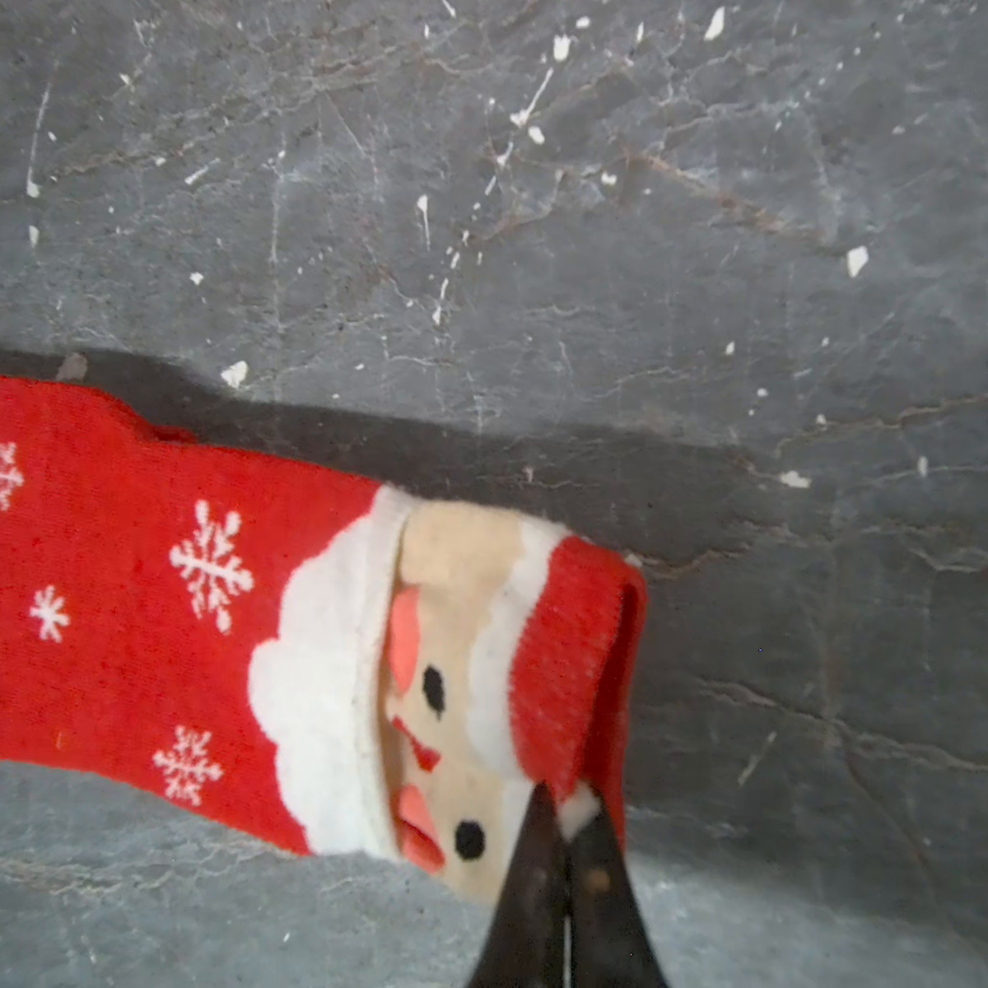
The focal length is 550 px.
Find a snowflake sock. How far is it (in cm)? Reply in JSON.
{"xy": [317, 653], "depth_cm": 11.2}
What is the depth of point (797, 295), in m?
0.125
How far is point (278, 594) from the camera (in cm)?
11.6
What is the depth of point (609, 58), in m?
0.132
